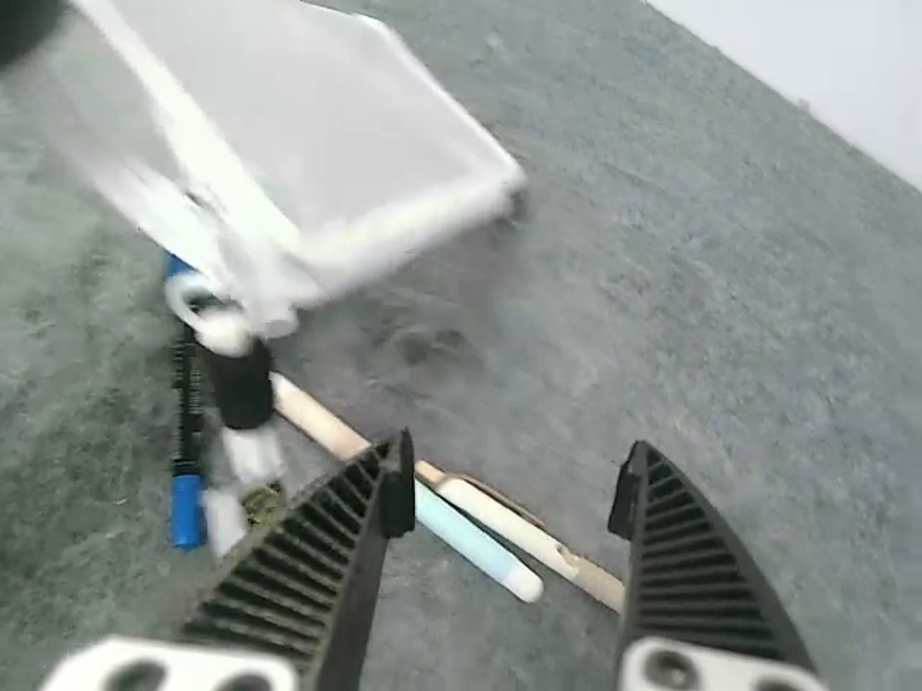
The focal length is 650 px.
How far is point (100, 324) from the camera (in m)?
0.273
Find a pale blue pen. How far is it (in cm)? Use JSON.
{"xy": [470, 544], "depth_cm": 25.8}
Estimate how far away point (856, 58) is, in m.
0.425
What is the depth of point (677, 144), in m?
0.399
